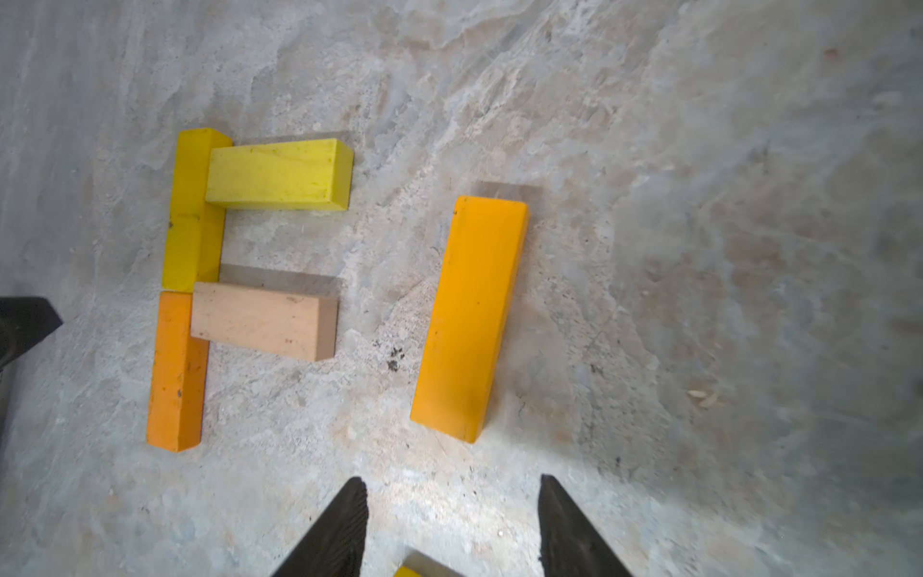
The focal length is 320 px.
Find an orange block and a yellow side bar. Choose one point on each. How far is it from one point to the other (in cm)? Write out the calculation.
Orange block: pixel (180, 353), depth ≈ 19.3 cm
Yellow side bar: pixel (197, 219), depth ≈ 19.2 cm
Gap in the image plane ≈ 7.5 cm
Depth gap = 19.3 − 19.2 = 0.1 cm
Straight-line distance = √(gap in the image plane² + depth gap²) = √(7.5² + 0.1²) = 7.5 cm
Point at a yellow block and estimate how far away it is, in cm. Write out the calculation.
Position in the image: (488, 223)
Opposite edges: (433, 309), (504, 324)
Apparent size = √((504 − 433)² + (324 − 309)²) = 73 px
Real size ≈ 3.1 cm
Distance from the camera = focal length × real size ÷ apparent size = 320 × 3.1 ÷ 73 = 13.6 cm
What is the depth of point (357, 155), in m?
0.171
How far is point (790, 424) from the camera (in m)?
0.107
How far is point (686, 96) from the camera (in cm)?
12.1
